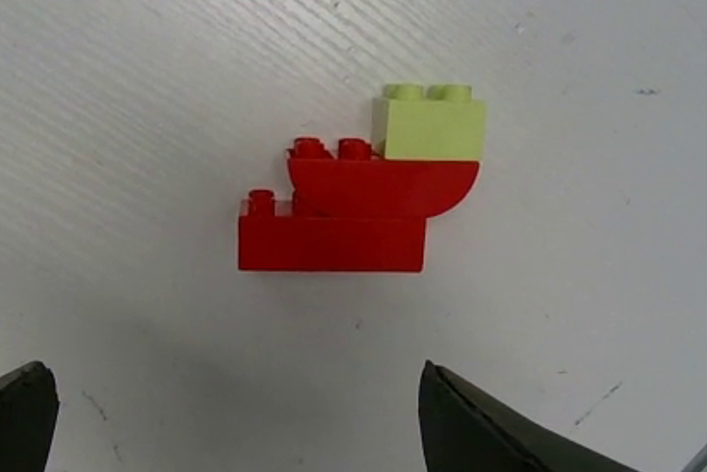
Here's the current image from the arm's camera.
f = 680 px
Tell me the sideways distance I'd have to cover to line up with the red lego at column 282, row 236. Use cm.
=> Right: 1.2 cm
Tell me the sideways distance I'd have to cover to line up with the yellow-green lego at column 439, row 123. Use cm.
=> Right: 6.2 cm
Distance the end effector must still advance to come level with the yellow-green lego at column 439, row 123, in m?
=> About 0.102 m
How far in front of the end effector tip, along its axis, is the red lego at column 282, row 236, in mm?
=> About 80 mm
